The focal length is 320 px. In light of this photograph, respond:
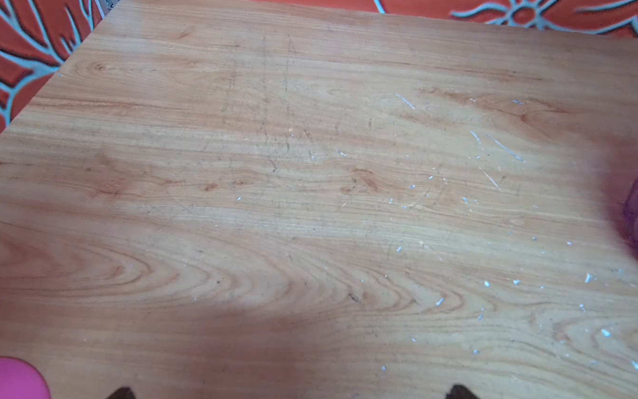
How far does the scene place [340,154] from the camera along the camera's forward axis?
0.829 ft

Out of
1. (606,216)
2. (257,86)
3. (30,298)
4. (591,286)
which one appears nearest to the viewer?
(30,298)

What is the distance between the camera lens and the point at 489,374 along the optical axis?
16.9cm

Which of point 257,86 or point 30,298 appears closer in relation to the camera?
point 30,298

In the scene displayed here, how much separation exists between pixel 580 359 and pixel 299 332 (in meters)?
0.151

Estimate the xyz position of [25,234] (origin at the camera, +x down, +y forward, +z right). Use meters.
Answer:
(0.021, 0.185, -0.189)

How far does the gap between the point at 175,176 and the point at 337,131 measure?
13.2cm

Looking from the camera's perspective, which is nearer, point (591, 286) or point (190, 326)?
point (190, 326)

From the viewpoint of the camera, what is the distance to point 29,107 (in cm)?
25.0

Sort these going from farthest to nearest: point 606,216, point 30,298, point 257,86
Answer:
point 257,86
point 606,216
point 30,298

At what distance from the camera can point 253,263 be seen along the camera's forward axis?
19.1 cm

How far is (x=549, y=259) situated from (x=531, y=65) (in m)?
0.219

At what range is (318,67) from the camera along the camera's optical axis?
1.048 ft

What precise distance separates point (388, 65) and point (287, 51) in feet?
0.333

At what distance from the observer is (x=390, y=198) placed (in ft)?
0.758

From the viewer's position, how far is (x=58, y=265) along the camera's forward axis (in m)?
0.176

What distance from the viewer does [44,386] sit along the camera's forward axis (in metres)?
0.139

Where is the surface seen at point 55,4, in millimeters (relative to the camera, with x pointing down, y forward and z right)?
(-201, 336, -293)

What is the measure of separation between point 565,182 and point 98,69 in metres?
0.405

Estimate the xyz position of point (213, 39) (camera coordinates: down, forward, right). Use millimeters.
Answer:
(-156, 334, -112)

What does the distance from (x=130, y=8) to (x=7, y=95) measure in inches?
6.12

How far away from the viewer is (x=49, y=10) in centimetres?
33.0

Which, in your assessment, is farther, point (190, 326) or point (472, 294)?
point (472, 294)
